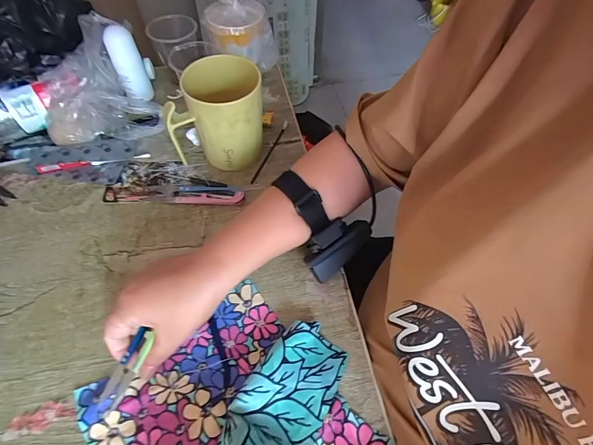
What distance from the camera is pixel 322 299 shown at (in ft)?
1.128

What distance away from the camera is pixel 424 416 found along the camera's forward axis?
21.1 centimetres

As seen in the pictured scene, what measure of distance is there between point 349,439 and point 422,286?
155mm

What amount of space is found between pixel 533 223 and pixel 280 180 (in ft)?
0.688

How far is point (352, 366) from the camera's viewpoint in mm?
311

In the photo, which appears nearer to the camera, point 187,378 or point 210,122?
point 187,378

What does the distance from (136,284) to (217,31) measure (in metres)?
0.329

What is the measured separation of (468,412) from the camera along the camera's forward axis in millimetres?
197

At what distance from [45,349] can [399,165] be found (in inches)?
14.10

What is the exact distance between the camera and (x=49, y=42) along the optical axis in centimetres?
41.9

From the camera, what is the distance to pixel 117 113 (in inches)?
16.36

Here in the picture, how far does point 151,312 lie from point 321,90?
1.494 m

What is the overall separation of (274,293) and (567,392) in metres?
0.235

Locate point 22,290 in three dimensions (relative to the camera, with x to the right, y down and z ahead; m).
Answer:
(-0.273, 0.067, 0.338)

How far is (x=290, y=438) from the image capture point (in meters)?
0.272

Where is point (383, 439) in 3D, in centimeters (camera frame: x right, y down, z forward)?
(7.1, 17.7, 28.1)

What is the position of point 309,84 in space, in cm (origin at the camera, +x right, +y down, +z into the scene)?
(5.5, -60.5, 150.2)

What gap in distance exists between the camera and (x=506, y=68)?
186mm

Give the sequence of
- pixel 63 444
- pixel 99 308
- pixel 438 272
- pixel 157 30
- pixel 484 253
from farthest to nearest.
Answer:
pixel 157 30 → pixel 99 308 → pixel 63 444 → pixel 438 272 → pixel 484 253

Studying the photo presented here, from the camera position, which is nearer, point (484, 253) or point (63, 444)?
point (484, 253)

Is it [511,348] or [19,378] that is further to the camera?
[19,378]

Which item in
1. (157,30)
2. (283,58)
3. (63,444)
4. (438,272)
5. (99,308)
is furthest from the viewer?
(283,58)

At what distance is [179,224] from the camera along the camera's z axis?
38.4cm
